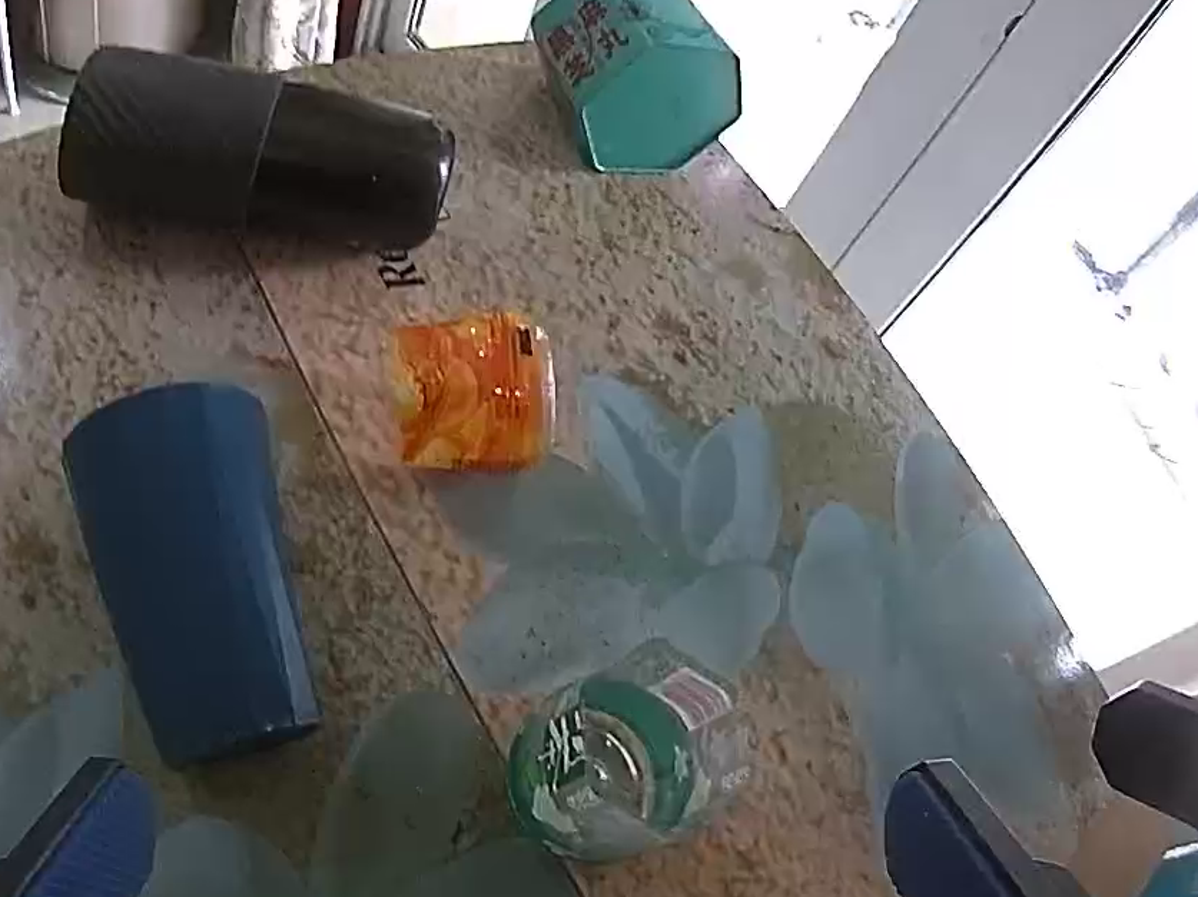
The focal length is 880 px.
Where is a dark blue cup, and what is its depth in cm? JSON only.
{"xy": [191, 570], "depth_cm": 25.8}
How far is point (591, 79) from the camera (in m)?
0.43
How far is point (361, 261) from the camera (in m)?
0.41
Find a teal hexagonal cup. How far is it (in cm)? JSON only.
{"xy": [634, 72], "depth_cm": 42.5}
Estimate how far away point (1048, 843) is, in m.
0.37
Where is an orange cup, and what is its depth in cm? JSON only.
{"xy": [474, 394], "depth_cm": 32.3}
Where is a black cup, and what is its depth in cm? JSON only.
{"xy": [255, 155], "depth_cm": 34.4}
